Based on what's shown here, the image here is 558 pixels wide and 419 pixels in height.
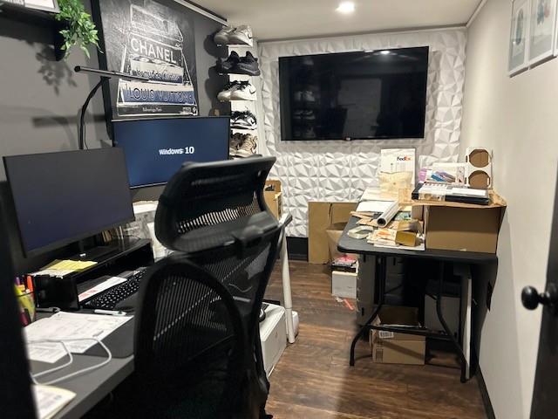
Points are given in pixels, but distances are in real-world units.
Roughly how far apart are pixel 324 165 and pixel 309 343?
197cm

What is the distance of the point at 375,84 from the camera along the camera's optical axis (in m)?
3.75

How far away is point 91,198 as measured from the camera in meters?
1.80

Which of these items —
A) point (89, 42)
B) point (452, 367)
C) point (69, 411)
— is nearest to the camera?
point (69, 411)

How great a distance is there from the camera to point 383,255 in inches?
84.7

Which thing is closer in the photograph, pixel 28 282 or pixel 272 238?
pixel 272 238

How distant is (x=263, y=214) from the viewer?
41.8 inches

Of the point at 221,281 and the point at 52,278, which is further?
the point at 52,278

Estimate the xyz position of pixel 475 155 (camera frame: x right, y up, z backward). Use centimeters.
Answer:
(117, 32, -241)

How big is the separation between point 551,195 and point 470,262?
0.74 meters

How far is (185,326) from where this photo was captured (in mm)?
1014

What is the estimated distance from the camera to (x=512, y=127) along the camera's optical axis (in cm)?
195

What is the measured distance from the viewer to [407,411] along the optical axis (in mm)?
2084

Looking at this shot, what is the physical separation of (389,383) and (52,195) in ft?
6.49

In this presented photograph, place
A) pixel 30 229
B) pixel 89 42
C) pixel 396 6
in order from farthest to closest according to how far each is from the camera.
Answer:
1. pixel 396 6
2. pixel 89 42
3. pixel 30 229

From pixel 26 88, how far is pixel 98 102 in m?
0.44

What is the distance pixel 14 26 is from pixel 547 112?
2101 millimetres

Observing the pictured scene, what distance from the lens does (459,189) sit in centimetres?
213

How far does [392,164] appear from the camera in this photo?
385 centimetres

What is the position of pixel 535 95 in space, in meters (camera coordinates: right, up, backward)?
(1.03, 0.46, -1.63)

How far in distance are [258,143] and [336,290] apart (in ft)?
5.16

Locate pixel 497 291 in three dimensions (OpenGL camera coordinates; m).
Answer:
(1.09, -0.41, -2.03)

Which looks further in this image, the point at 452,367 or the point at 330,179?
the point at 330,179
